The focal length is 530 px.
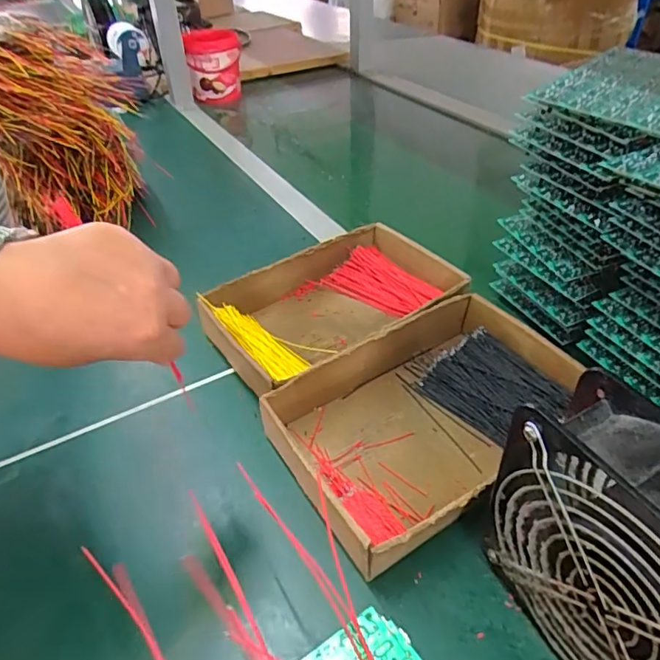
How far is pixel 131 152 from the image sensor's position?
2.351 ft

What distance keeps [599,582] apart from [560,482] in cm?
5.0

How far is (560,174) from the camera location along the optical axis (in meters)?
0.460

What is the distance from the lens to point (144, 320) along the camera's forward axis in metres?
0.274

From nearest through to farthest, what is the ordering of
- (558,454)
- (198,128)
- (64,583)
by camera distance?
1. (558,454)
2. (64,583)
3. (198,128)

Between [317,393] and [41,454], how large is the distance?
230mm

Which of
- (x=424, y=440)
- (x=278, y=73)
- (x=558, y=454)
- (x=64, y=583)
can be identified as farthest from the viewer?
(x=278, y=73)

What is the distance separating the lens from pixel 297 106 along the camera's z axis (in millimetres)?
1103

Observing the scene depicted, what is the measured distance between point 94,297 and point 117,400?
0.247 meters

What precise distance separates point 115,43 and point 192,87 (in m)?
0.178

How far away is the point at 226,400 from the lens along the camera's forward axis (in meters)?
0.467

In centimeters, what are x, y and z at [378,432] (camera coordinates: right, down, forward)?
(3.9, 8.3, 43.6)

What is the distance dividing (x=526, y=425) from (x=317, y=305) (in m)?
0.327

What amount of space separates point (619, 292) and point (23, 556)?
506 millimetres

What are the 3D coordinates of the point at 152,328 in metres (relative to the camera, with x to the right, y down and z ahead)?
(-0.092, -0.001, 0.277)

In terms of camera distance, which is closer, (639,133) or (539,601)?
(539,601)

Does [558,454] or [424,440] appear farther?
[424,440]

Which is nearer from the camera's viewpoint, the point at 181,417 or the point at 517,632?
the point at 517,632

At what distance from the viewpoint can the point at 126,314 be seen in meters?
0.269

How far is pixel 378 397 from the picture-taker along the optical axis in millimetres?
461

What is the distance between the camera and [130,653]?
326 millimetres

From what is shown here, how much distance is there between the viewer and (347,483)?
395mm

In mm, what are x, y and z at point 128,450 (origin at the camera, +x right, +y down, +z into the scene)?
(-166, 99, 443)
